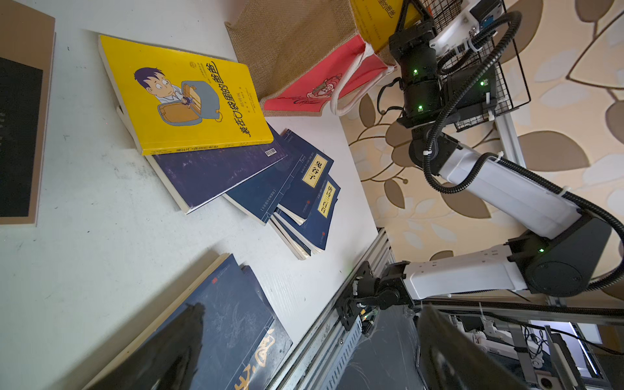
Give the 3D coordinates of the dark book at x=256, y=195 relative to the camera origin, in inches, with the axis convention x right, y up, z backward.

-3.6, -0.1, -14.5

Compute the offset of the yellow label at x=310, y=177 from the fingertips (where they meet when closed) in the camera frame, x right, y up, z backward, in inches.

0.0, 3.2, -14.4

